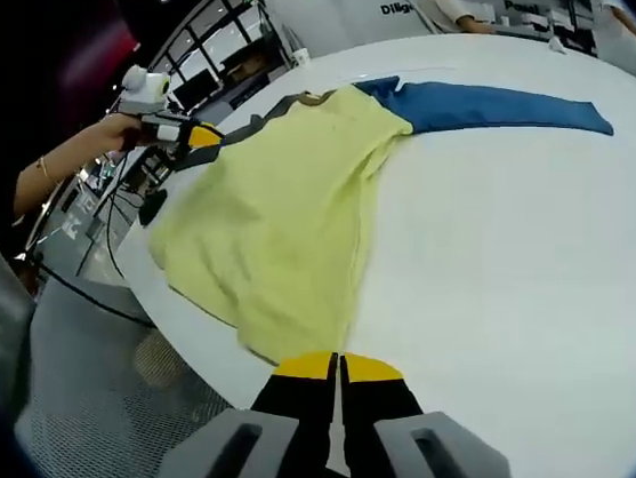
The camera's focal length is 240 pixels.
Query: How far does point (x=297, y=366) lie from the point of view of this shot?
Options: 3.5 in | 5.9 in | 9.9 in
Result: 3.5 in
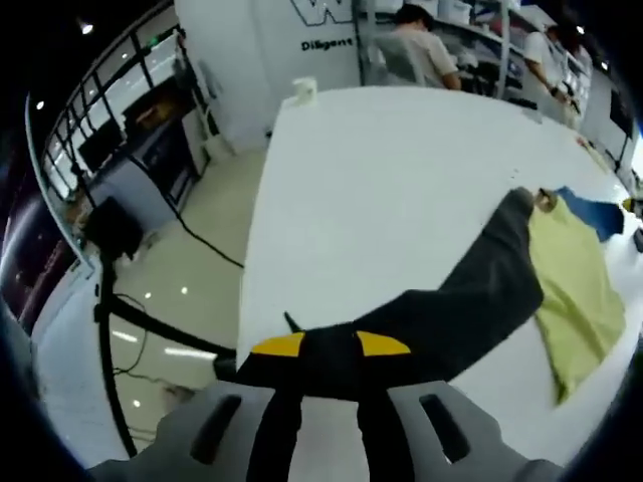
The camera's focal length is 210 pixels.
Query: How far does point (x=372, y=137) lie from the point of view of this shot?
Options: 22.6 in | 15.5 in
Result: 15.5 in
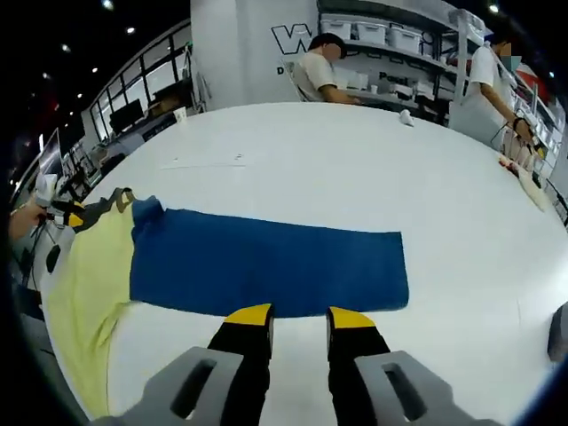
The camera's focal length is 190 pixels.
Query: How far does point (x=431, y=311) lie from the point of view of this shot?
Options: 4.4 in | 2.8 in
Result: 4.4 in
